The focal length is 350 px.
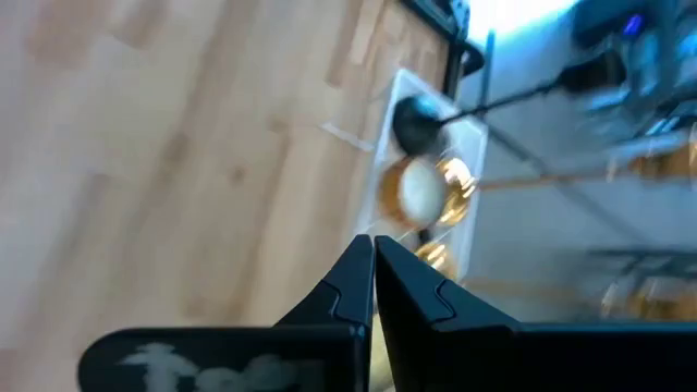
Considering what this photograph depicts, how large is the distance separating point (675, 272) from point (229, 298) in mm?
3117

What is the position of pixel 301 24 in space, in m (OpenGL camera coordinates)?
(-0.060, 0.224, -0.464)

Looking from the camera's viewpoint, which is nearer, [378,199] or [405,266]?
[405,266]

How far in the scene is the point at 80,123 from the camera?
321 millimetres

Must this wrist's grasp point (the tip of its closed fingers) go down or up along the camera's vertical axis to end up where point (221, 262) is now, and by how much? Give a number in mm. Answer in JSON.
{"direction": "down", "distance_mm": 53}

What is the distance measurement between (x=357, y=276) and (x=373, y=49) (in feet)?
1.684

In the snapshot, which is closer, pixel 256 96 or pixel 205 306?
pixel 205 306

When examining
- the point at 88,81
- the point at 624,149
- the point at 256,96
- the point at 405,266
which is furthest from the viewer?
the point at 624,149

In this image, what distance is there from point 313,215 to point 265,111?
0.451ft

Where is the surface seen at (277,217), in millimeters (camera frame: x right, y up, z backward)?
(-82, -25, -417)

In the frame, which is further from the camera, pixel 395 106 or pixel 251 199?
pixel 251 199

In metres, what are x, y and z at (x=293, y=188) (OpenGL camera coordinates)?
(-0.065, 0.008, -0.433)

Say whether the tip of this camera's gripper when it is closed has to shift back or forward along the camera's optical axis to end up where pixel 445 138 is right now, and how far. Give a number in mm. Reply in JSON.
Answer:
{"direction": "forward", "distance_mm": 251}

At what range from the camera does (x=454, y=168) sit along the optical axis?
0.354 metres

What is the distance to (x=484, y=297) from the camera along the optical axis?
1.925 m

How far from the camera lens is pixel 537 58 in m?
2.502

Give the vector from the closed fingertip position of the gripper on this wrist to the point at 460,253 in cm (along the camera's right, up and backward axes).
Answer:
(10.5, -4.0, -25.4)

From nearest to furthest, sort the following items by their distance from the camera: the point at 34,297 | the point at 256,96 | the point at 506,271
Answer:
the point at 34,297 < the point at 256,96 < the point at 506,271

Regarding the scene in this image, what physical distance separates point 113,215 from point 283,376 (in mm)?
361

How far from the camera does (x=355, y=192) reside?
1.593 ft

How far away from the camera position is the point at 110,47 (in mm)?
341

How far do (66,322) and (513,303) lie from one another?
2216mm

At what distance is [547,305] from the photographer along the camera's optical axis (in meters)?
2.281

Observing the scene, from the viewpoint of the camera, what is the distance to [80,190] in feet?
1.035

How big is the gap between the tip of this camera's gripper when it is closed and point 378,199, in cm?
20.5

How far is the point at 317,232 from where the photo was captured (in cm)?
44.5

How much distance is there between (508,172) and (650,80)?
4.717ft
